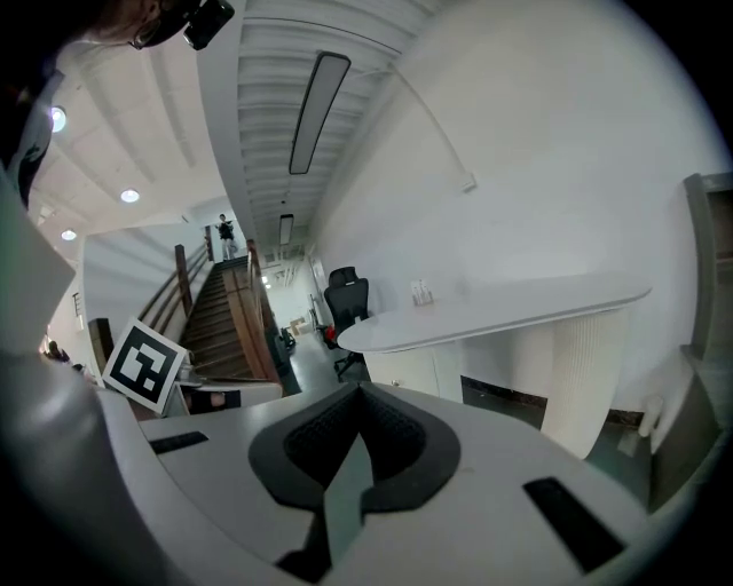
Operator: Let me check the distance from the surface at x=254, y=177 to the surface at x=322, y=380.
Robot: ~2.55 m.
Operator: Camera-to-surface at x=360, y=155 range?
Robot: ~1.42 m.
Operator: How far into the scene is the surface at x=426, y=208, counting from the camera?
Robot: ~1.04 m.
Operator: Estimate the true distance between the surface at x=360, y=155 and the surface at x=229, y=346.
Robot: ~2.53 m.
